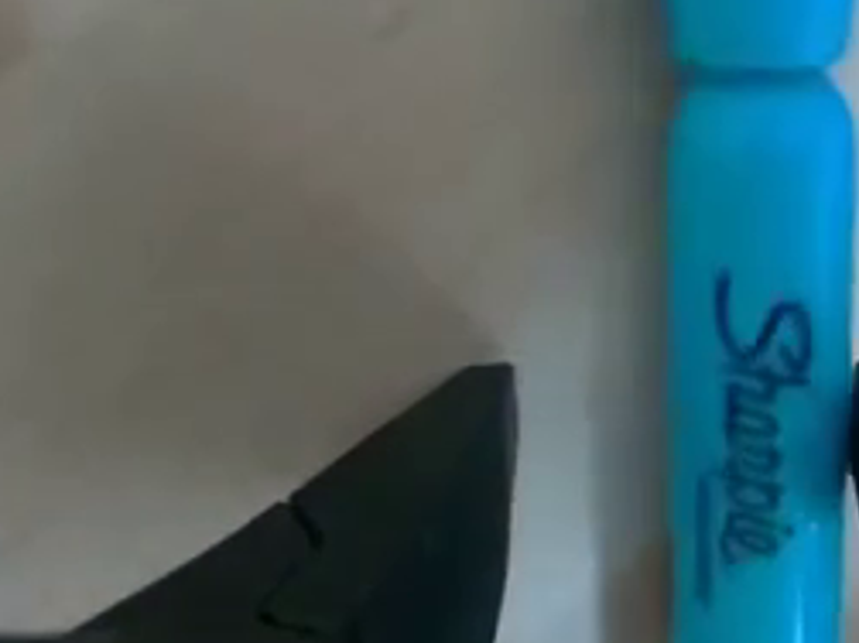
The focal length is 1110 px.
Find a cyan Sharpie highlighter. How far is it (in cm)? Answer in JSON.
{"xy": [758, 217], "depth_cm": 9.2}
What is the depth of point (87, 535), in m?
0.099
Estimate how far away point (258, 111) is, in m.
0.093
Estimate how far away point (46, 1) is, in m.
0.085
